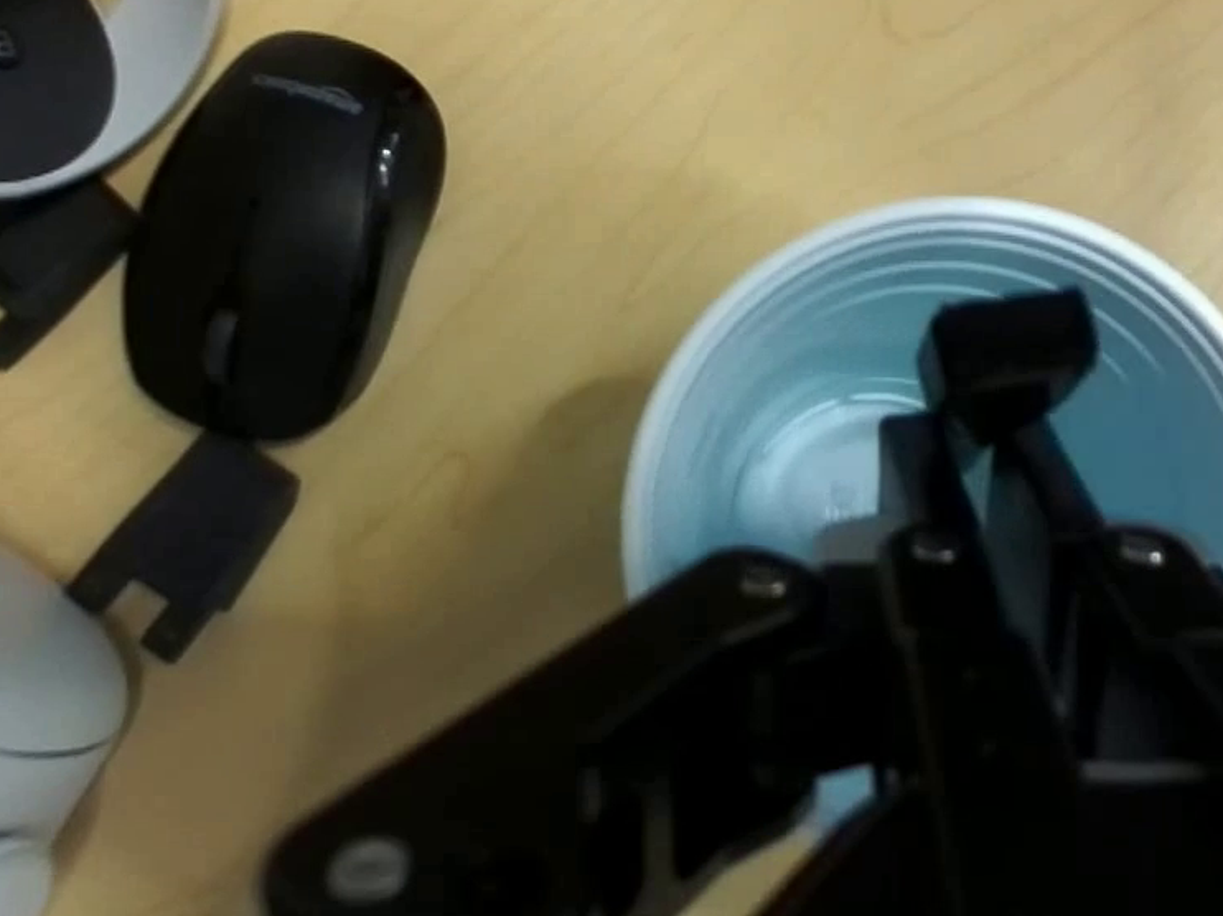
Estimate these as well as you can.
<question>Sweeping your gaze down the frame from its upper edge, which would you notice first, the black mouse or the light blue cup?
a: the black mouse
b: the light blue cup</question>
<answer>a</answer>
<question>If detections are sorted by top-left-origin y in descending order, which comes first, the light blue cup or the black mouse?
a: the black mouse
b: the light blue cup</question>
<answer>b</answer>
<question>If you scanned the image starting at its left edge, which would you reach last, the light blue cup or the black mouse?
a: the light blue cup
b: the black mouse</question>
<answer>a</answer>
<question>If the lens is focused on the black mouse, should I tell the photographer to turn the focus nearer or farther to sharpen the light blue cup?
a: farther
b: nearer</question>
<answer>b</answer>
<question>To bring the camera into contact with one of the light blue cup or the black mouse, which needs less travel?
a: the light blue cup
b: the black mouse</question>
<answer>a</answer>
<question>If you stood facing the lens, would the black mouse be on your right compared to the light blue cup?
a: yes
b: no</question>
<answer>a</answer>
